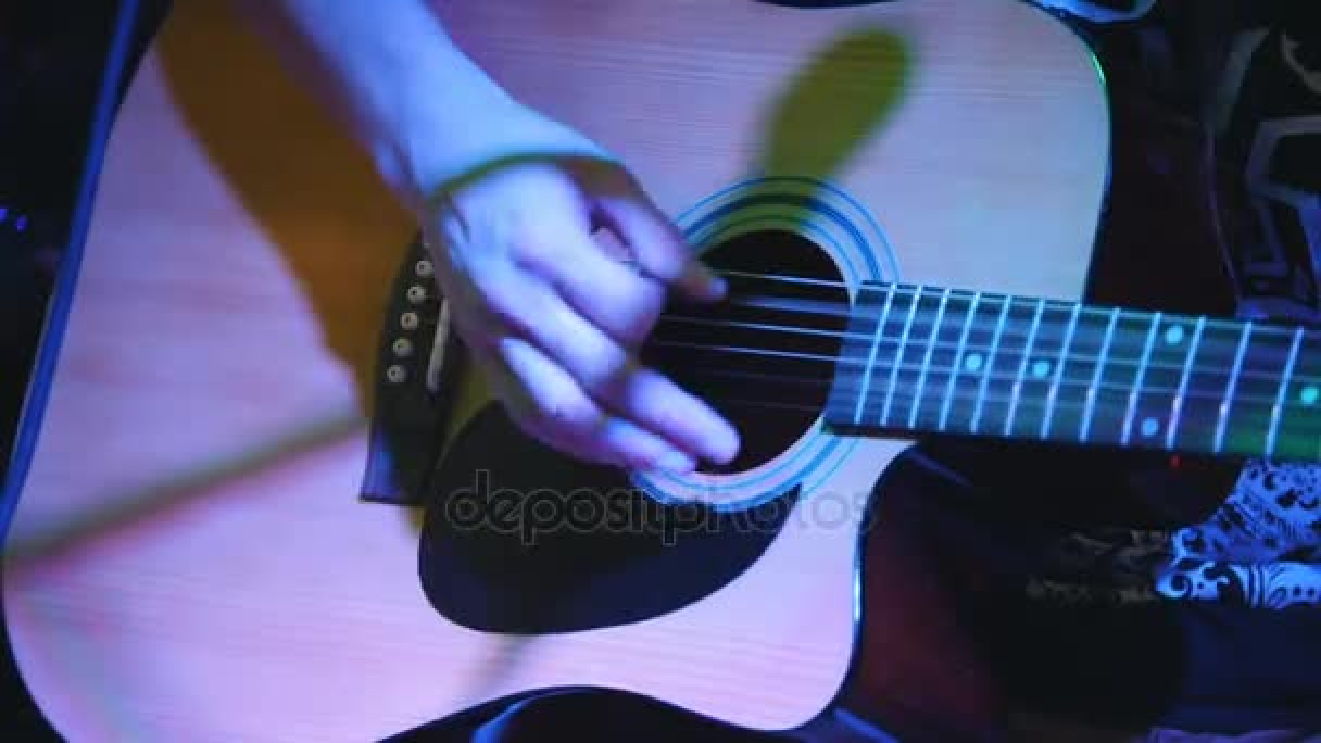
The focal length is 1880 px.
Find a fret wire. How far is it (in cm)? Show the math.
Location: (928, 357)
Endpoints: (909, 426), (946, 290)
Size in pixels = sqrt((946 - 909)^2 + (426 - 290)^2) = 141 px
Physical size: about 5.4 cm
Depth = focal length * physical size / size in pixels = 1880 * 5.4 / 141 = 72.0 cm
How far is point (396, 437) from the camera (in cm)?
78.2
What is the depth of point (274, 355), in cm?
80.4
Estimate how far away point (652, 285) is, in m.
0.71
